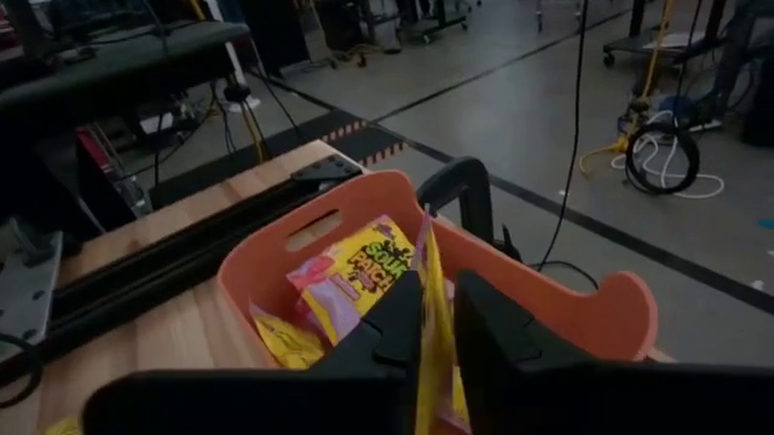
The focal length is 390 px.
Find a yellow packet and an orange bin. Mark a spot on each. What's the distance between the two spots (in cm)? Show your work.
Yellow packet: at (342, 279), depth ~ 23.8 cm
Orange bin: at (606, 319), depth ~ 17.9 cm
Gap across the image ~ 12.9 cm
Depth gap = 23.8 - 17.9 = 5.9 cm
Distance = sqrt(gap across the image**2 + depth gap**2) = sqrt(12.9**2 + 5.9**2) = 14.2 cm
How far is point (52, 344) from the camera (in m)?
0.304
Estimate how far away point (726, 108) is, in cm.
190.5
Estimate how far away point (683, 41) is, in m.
2.310
